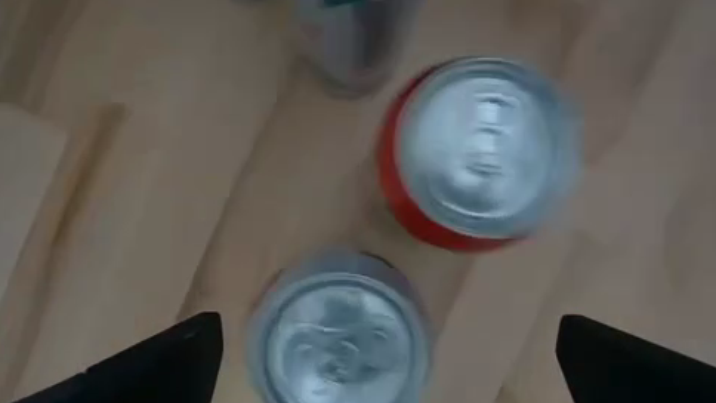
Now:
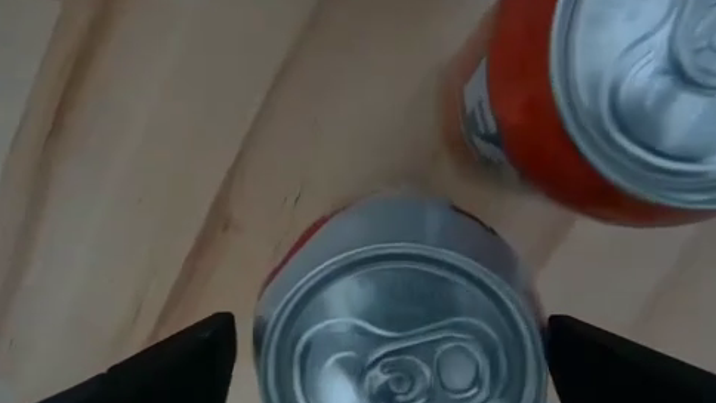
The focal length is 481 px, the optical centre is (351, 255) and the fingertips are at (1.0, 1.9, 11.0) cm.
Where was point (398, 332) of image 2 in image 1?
[339, 329]
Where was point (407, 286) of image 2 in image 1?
[340, 300]
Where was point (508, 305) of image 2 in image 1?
[400, 310]
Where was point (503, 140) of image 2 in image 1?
[388, 212]
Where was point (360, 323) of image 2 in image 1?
[315, 326]
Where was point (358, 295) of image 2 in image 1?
[314, 307]
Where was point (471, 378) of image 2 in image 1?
[385, 357]
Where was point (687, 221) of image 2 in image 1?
[491, 248]
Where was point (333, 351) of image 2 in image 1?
[300, 346]
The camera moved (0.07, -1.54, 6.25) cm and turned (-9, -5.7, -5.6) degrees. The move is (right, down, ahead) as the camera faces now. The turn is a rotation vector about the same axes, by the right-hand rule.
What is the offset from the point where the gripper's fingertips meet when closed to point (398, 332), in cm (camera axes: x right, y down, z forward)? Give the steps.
Same point in image 1: (339, 329)
Lens distortion: small
Without the rotation = (339, 329) rotated by (9, 5.7, 5.6) degrees = (383, 254)
Shift in y = 254 - 332 = -78 px
Pixels from centre = 254 - 255 = -1 px
Depth = (focal length * move down - pixels from centre * move ahead) / shift = (481 * (-1.54) - (-1) * 6.25) / (-78) = (-740.74 - (-6.25)) / (-78) = -734.49 / (-78) = 9.4 cm
Right of the camera = (x - centre x) * depth / focal length = (398 - 351) * 9.4 / 481 = 0.9 cm
Down from the camera = (y - centre y) * depth / focal length = (332 - 255) * 9.4 / 481 = 1.5 cm
Offset = (right, down, depth) - fingertips = (0.9, 1.5, 9.4) - (1.0, 1.9, 11.0) = (-0.1, -0.4, -1.6) cm
Is that point where the fingertips would close? yes
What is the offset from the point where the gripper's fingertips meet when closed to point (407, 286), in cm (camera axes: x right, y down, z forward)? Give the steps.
Same point in image 1: (340, 300)
Lens distortion: small
Without the rotation = (340, 300) rotated by (9, 5.7, 5.6) degrees = (387, 225)
Shift in y = 225 - 286 = -61 px
Pixels from centre = 225 - 255 = -30 px
Depth = (focal length * move down - pixels from centre * move ahead) / shift = (481 * (-1.54) - (-30) * 6.25) / (-61) = (-740.74 - (-187.5)) / (-61) = -553.24 / (-61) = 9.1 cm
Right of the camera = (x - centre x) * depth / focal length = (407 - 351) * 9.1 / 481 = 1.1 cm
Down from the camera = (y - centre y) * depth / focal length = (286 - 255) * 9.1 / 481 = 0.6 cm
Offset = (right, down, depth) - fingertips = (1.1, 0.6, 9.1) - (1.0, 1.9, 11.0) = (0.1, -1.3, -1.9) cm
Is that point where the fingertips would close? no
